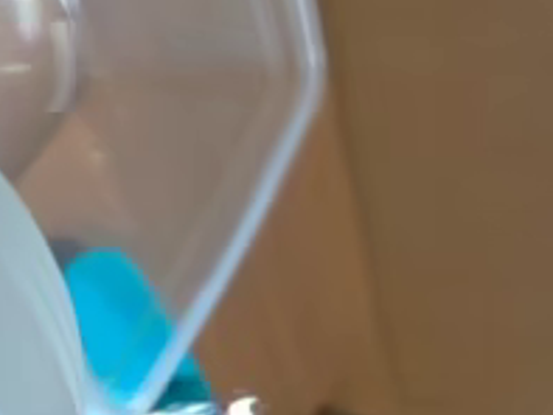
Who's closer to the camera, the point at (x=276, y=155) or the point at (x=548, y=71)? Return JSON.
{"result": "point at (x=276, y=155)"}

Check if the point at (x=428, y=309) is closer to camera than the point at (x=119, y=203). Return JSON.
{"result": false}

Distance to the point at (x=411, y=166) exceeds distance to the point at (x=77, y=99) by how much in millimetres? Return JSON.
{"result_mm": 298}

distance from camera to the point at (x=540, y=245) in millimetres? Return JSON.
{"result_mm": 697}

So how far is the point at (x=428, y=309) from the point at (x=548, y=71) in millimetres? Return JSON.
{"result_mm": 241}

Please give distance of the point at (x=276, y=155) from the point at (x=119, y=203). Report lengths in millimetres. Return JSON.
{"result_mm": 100}

